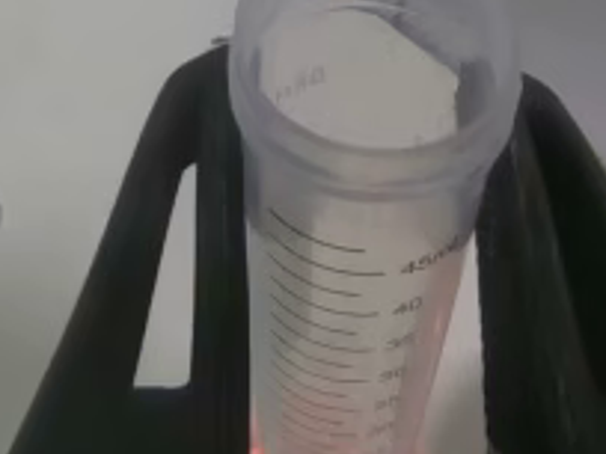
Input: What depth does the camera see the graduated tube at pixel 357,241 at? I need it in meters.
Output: ~0.112 m
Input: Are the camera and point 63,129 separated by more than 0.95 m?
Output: No
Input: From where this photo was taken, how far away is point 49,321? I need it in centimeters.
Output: ~39.8 cm
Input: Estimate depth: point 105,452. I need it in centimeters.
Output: ~7.6 cm
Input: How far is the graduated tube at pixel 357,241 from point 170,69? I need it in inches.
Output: ~13.7 in
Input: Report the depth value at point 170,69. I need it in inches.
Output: ~17.5 in
